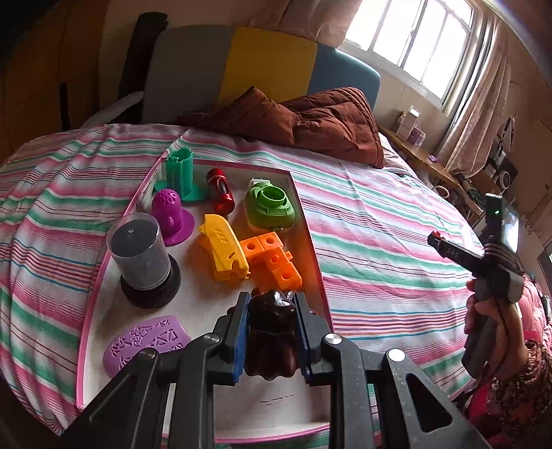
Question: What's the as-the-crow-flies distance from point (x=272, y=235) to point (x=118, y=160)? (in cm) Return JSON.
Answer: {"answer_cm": 30.5}

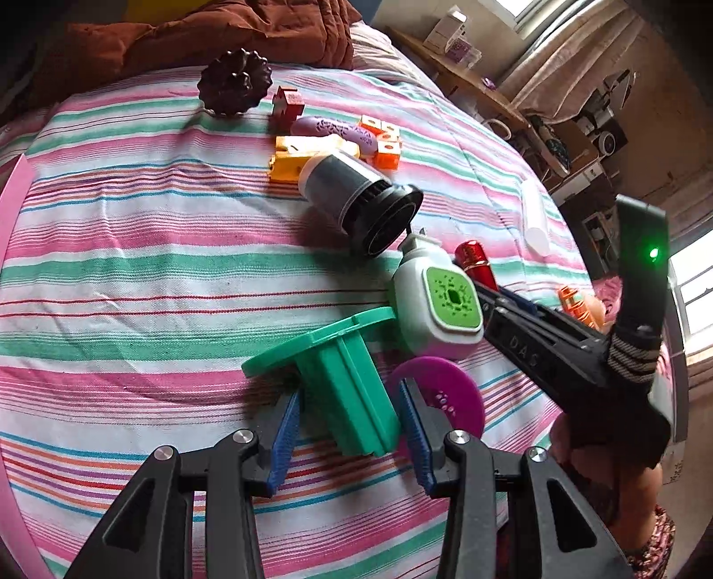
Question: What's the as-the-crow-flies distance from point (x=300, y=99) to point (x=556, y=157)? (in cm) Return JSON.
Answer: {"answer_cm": 162.2}

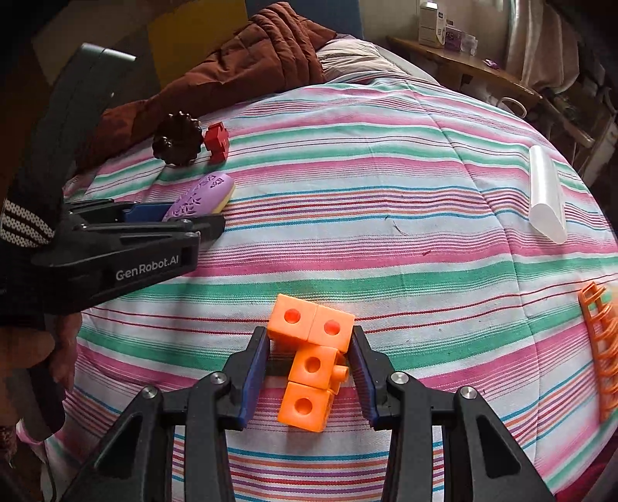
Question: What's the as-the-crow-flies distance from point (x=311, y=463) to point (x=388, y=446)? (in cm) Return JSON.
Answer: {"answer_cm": 4.0}

